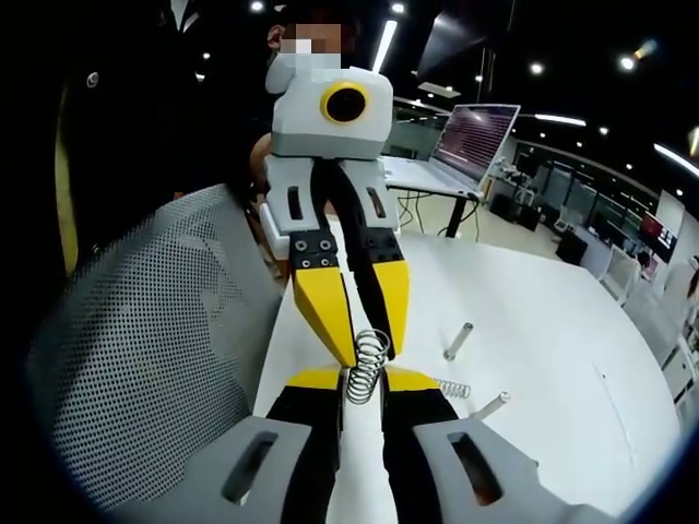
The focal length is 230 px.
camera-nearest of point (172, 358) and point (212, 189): Point (172, 358)
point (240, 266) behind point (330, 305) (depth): 5.5 inches
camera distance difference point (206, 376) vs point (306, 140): 1.5 inches
